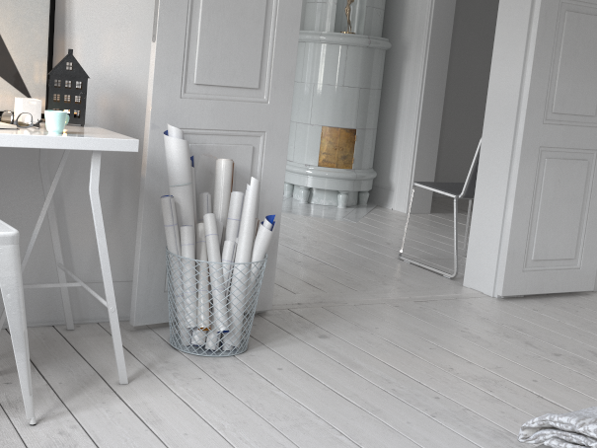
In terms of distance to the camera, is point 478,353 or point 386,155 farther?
point 386,155

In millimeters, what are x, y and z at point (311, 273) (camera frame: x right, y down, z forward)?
(65, 256, 4539)

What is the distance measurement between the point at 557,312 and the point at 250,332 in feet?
5.82

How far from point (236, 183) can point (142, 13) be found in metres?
0.75

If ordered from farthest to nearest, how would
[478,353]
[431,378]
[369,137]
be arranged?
[369,137] > [478,353] > [431,378]

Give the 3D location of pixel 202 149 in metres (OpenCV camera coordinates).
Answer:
(-0.36, -0.28, 3.31)

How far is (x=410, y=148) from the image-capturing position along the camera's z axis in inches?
271

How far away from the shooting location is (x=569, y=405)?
9.94ft

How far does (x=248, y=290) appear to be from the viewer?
322 cm

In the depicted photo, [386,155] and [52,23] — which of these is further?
[386,155]

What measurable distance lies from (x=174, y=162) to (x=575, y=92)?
226cm

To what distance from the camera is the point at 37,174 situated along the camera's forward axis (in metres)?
3.12

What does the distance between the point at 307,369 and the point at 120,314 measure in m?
0.80

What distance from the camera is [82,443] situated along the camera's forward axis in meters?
2.31

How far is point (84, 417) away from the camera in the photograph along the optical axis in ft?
8.11

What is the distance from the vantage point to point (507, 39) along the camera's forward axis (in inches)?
171

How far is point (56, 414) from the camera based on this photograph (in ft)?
8.10

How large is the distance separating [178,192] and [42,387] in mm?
841

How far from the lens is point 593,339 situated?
3.87 m

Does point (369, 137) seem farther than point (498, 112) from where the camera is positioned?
Yes

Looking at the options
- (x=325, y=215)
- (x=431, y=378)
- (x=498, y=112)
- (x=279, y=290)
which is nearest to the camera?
(x=431, y=378)

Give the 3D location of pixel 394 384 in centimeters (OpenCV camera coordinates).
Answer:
(32, 55, 303)

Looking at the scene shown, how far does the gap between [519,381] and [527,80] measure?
1633 mm
